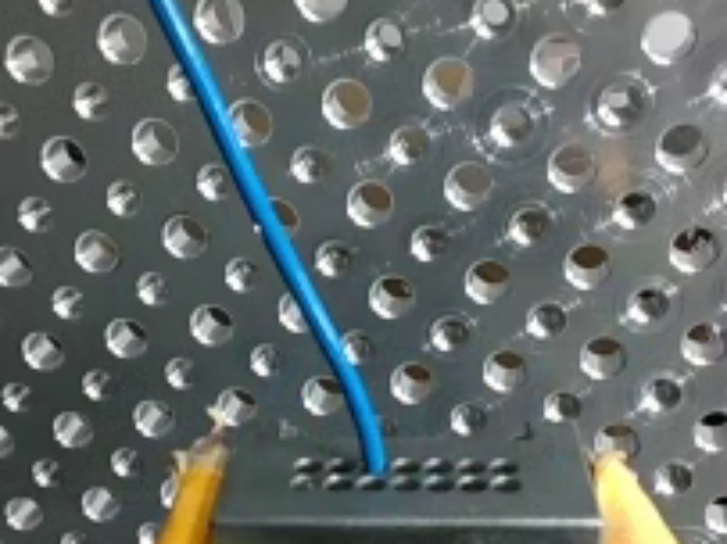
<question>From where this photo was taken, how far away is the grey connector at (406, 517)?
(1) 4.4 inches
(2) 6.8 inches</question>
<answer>1</answer>
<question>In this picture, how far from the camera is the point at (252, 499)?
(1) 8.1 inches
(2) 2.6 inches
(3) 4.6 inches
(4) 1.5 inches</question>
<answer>3</answer>
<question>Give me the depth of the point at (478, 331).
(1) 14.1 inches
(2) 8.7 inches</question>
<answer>2</answer>
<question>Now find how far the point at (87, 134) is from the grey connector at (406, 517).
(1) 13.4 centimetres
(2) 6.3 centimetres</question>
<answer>1</answer>
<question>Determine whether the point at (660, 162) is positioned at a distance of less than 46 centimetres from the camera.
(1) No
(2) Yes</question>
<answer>2</answer>
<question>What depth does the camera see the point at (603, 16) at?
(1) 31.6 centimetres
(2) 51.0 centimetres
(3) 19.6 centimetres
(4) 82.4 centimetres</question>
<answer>3</answer>
